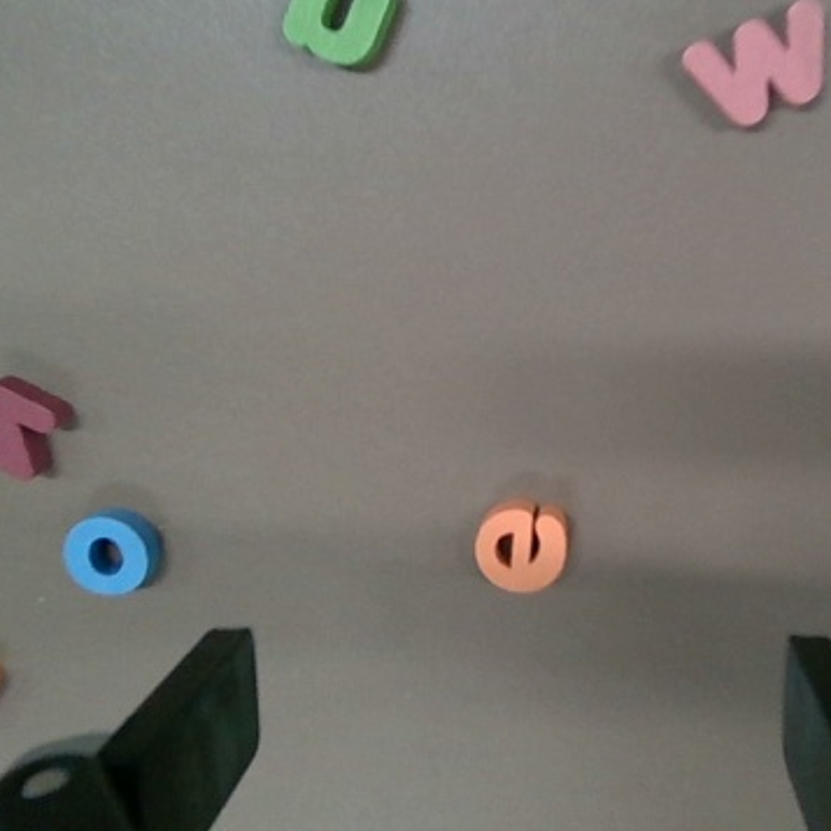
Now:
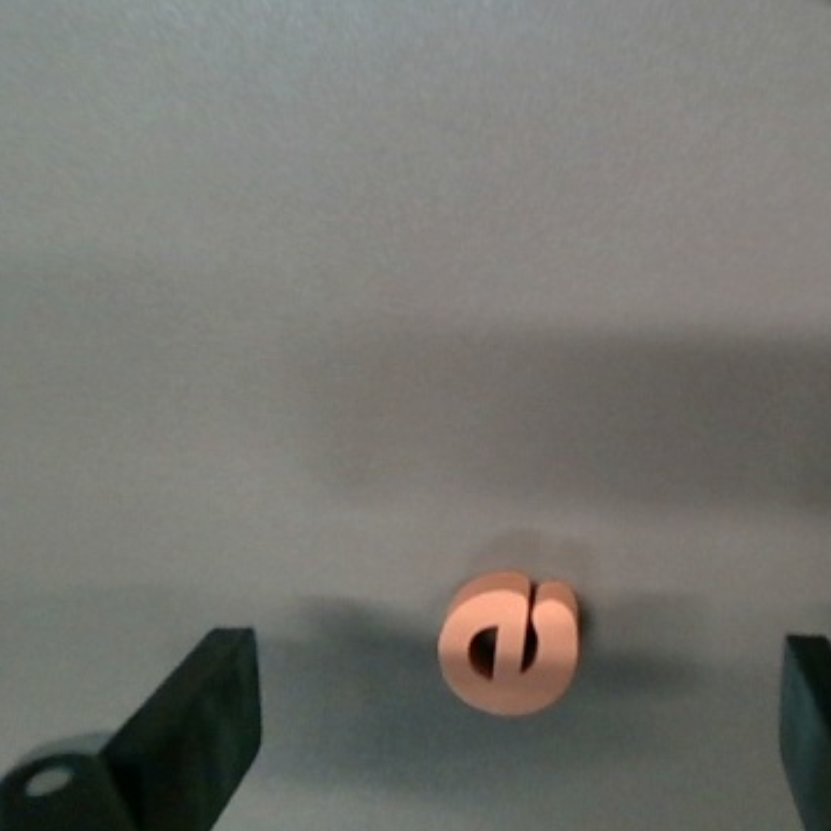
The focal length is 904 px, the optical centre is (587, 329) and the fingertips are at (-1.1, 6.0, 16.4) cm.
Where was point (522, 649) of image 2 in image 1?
[530, 547]
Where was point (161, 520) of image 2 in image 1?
[295, 468]
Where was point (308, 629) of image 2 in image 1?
[389, 538]
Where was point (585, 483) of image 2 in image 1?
[569, 439]
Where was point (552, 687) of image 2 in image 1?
[551, 573]
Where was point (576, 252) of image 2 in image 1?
[557, 291]
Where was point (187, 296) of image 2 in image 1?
[308, 324]
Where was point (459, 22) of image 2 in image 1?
[478, 148]
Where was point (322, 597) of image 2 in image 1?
[398, 517]
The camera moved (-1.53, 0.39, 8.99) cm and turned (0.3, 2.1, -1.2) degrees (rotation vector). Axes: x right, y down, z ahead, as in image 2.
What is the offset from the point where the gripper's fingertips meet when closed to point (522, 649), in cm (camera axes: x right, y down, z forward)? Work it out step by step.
In image 1: (530, 547)
Lens distortion: small
With the camera's turn undone = (530, 547) rotated by (-0.3, -2.1, 1.2) degrees = (492, 551)
Shift in y = 551 − 649 = -98 px
Pixels from centre = 551 − 329 = 222 px
Depth = (focal length × move down − pixels from centre × move ahead) ÷ shift = (904 × 0.39 − 222 × 8.99) ÷ (-98) = (352.56 − 1995.78) ÷ (-98) = -1643.22 ÷ (-98) = 16.8 cm
Right of the camera = (x − centre x) × depth ÷ focal length = (522 − 587) × 16.8 ÷ 904 = -1.2 cm
Down from the camera = (y − centre y) × depth ÷ focal length = (649 − 329) × 16.8 ÷ 904 = 5.9 cm
Offset = (right, down, depth) − fingertips = (-1.2, 5.9, 16.8) − (-1.1, 6.0, 16.4) = (-0.1, -0.1, 0.4) cm
Would the fingertips close on that exact spot? yes
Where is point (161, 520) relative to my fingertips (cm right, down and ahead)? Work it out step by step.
In image 1: (295, 468)
Lens distortion: small
With the camera's turn undone = (295, 468) rotated by (-0.3, -2.1, 1.2) degrees = (255, 468)
Shift in x = 255 − 161 = 94 px
Pixels from centre = 255 − 587 = -332 px
Depth = (focal length × move right − pixels from centre × move ahead) ÷ shift = (904 × (-1.53) − (-332) × 8.99) ÷ 94 = (-1383.12 − (-2984.68)) ÷ 94 = 1601.56 ÷ 94 = 17.0 cm
Right of the camera = (x − centre x) × depth ÷ focal length = (161 − 587) × 17.0 ÷ 904 = -8.0 cm
Down from the camera = (y − centre y) × depth ÷ focal length = (520 − 329) × 17.0 ÷ 904 = 3.6 cm
Offset = (right, down, depth) − fingertips = (-8.0, 3.6, 17.0) − (-1.1, 6.0, 16.4) = (-6.9, -2.4, 0.6) cm
Would the fingertips close on that exact spot? no
